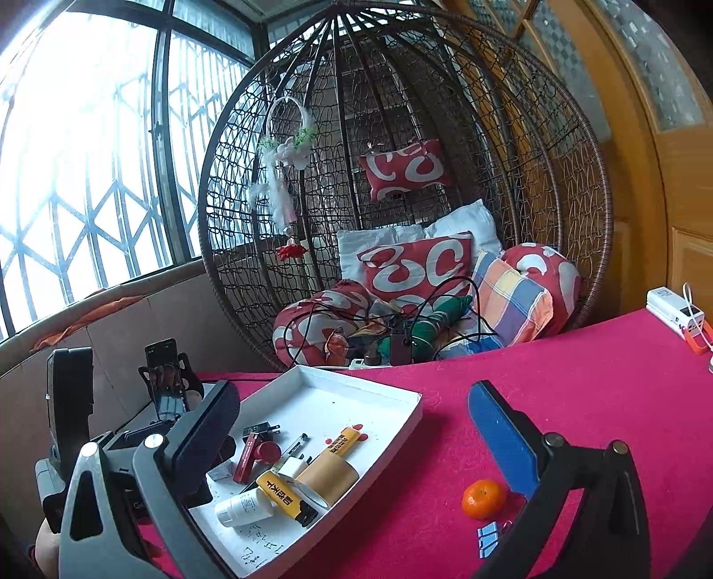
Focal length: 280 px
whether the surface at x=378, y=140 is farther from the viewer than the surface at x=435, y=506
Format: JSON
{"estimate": true}

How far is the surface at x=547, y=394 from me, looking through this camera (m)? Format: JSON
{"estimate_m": 0.28}

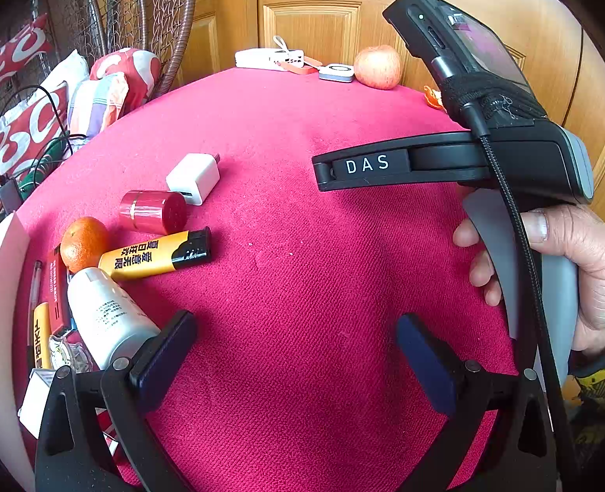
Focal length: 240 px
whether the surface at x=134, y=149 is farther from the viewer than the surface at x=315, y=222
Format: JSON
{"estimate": true}

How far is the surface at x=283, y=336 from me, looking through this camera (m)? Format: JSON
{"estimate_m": 0.11}

